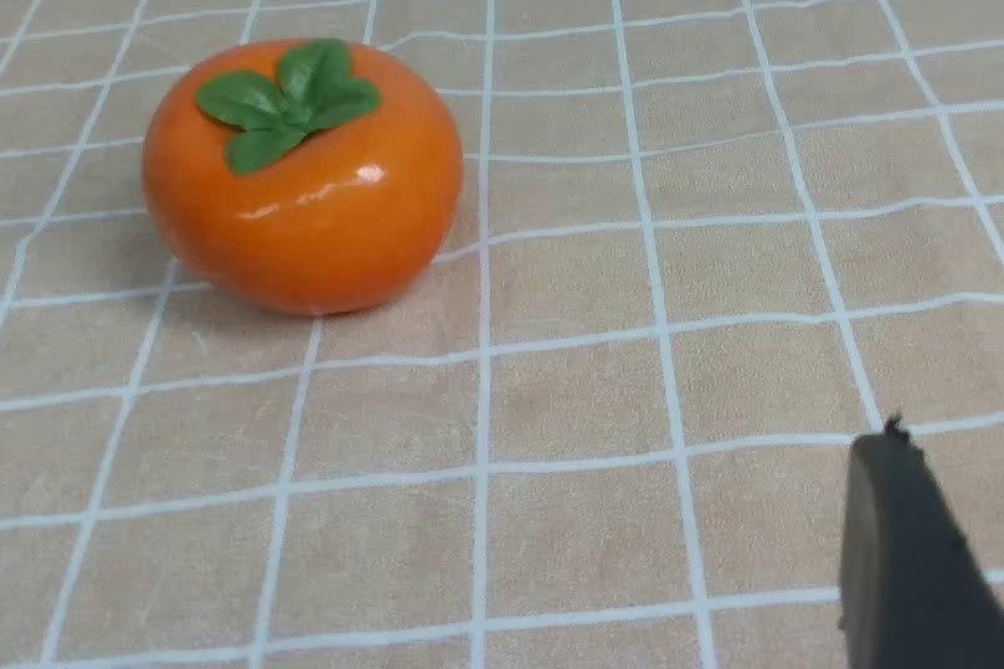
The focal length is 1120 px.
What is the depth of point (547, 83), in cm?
39.1
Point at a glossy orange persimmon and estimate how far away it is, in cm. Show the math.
Pixel: (313, 232)
Opposite edges: (143, 177), (461, 177)
Apparent span = 461 - 143 = 318 px
Physical span: about 8.3 cm
Depth = focal length * physical span / apparent span = 1120 * 8.3 / 318 = 29.2 cm
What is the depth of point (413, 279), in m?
0.315
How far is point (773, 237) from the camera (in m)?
0.324
